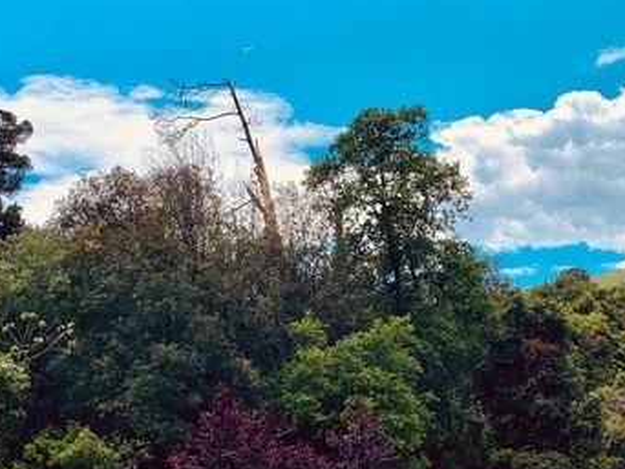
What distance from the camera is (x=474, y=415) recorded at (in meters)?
35.3

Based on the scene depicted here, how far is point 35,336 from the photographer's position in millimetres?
31403

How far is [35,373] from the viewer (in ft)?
103

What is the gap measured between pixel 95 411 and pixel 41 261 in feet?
16.5

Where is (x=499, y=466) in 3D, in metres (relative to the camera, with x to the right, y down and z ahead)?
(6.47, 8.02, 35.33)

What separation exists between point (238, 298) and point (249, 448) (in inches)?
372

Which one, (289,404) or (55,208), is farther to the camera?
(55,208)

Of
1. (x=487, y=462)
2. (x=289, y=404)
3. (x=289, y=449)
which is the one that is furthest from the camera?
(x=487, y=462)

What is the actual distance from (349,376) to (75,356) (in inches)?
320

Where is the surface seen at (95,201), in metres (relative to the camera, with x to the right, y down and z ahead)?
(-7.55, -1.13, 36.48)

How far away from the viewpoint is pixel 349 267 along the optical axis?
37.0 m

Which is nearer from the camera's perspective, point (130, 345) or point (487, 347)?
point (130, 345)

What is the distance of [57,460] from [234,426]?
21.0 ft

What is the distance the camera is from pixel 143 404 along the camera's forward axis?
29137mm

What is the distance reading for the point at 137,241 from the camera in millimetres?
31712

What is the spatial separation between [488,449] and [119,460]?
13.5 meters

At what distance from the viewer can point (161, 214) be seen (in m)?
33.4

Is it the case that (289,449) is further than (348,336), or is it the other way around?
(348,336)

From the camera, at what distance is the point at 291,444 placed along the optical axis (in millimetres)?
30019

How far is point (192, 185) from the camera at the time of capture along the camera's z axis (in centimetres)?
3529

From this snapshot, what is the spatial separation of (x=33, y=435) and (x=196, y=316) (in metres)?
5.95

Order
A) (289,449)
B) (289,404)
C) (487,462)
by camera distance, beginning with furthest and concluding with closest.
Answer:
1. (487,462)
2. (289,404)
3. (289,449)

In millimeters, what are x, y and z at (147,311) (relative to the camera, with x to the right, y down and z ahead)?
(-4854, 2263, 30495)
